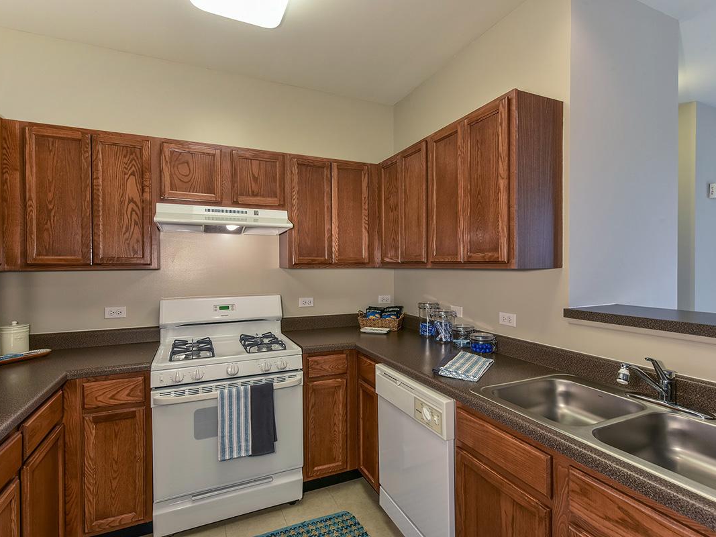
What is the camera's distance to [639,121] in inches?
77.4

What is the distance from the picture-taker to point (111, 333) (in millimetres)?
2455

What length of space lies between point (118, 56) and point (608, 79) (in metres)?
2.93

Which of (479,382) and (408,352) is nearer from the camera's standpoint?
(479,382)

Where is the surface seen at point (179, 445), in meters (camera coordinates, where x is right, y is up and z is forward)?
(-0.96, -0.95, 2.02)

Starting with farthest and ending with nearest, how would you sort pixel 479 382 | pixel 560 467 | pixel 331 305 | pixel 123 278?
pixel 331 305, pixel 123 278, pixel 479 382, pixel 560 467

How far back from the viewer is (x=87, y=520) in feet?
6.31

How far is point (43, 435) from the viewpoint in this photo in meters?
1.63

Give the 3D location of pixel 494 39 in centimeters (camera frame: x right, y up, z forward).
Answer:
(81, 135, 220)

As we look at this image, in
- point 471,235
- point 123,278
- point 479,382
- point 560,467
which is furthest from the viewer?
point 123,278

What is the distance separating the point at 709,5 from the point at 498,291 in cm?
185

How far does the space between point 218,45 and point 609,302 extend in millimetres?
2752

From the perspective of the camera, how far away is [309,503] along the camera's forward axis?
2.33m

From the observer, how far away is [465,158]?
200 cm

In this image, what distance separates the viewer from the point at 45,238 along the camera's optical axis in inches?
84.0

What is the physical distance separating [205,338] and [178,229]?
2.45 feet

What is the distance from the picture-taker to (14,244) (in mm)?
2067

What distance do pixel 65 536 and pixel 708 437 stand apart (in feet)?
9.08

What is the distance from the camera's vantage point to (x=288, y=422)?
2261 mm

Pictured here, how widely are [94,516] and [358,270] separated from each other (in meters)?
2.24

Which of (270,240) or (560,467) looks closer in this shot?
(560,467)

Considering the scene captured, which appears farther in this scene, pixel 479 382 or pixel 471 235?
pixel 471 235

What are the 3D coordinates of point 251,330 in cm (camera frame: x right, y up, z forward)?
(-76, -45, 271)
